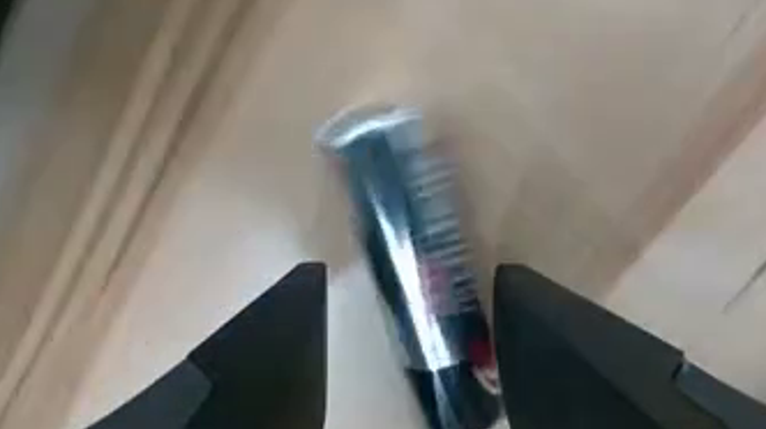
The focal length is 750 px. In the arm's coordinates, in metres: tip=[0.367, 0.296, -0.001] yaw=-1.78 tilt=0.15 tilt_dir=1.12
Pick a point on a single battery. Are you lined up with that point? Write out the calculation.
Single battery: at (414, 271)
Where the gripper would land: (422, 302)
Error right in the image ≈ 0.000 m
Error up in the image ≈ 0.007 m
Image right, in the arm's axes = (cos(yaw), sin(yaw)) = (cos(-1.78), sin(-1.78)) = (-0.208, -0.978)
Image up, in the arm's axes = (-sin(yaw), cos(yaw)) = (0.978, -0.208)
Move = error right * image right + error up * image up = 0.000 * (-0.208, -0.978) + 0.007 * (0.978, -0.208) = (0.007, -0.001) m
New position = tip + move = (0.367, 0.296) + (0.007, -0.001) = (0.374, 0.295) m
Length of the move = sqrt(0.007^2 + (-0.001)^2) = 0.007 m
Lined up (within 0.02 m)? 0.007 < 0.02, so yes
